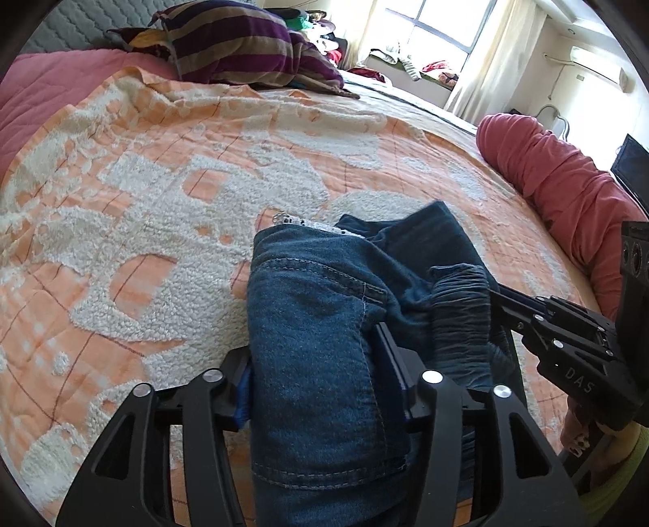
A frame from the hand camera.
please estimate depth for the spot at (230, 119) Its depth is about 328 mm.
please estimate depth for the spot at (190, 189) Its depth is about 218 mm.
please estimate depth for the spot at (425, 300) Its depth is about 133 mm.
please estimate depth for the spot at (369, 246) Its depth is about 151 mm.
